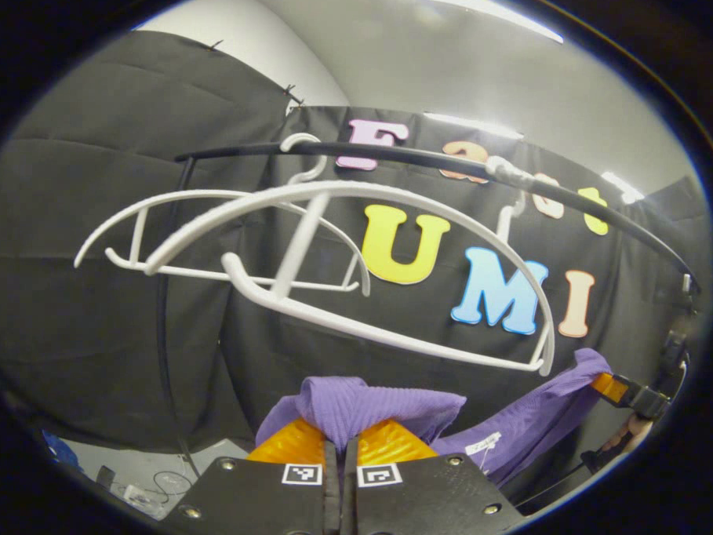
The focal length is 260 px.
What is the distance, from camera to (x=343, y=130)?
1.01 meters

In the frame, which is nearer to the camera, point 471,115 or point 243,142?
point 243,142

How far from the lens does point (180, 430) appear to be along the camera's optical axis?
639 millimetres

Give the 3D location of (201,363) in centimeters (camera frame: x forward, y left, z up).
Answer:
(79.6, 62.3, -44.2)

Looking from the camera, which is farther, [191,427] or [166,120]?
[191,427]

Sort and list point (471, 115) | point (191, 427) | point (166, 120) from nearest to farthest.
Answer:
point (166, 120), point (191, 427), point (471, 115)

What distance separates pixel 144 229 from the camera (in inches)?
23.10

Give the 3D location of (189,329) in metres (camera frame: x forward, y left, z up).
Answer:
(0.762, 0.629, -0.266)

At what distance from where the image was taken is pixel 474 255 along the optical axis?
826 millimetres

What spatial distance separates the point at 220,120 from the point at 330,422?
1144 millimetres

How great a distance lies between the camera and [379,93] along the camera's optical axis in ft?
7.56

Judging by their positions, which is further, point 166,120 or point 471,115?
point 471,115

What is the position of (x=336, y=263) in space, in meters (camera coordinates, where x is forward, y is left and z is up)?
(0.909, 0.071, 0.015)

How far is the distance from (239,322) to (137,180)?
72.8cm

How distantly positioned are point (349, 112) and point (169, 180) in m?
0.91

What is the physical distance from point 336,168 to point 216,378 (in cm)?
116.4

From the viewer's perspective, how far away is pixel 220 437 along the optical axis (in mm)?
799

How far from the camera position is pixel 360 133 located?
3.252ft

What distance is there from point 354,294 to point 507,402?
30.77 inches

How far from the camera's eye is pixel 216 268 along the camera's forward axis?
0.85 meters

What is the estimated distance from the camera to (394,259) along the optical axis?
2.967ft

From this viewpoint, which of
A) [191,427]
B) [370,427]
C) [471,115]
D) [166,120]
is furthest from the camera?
[471,115]
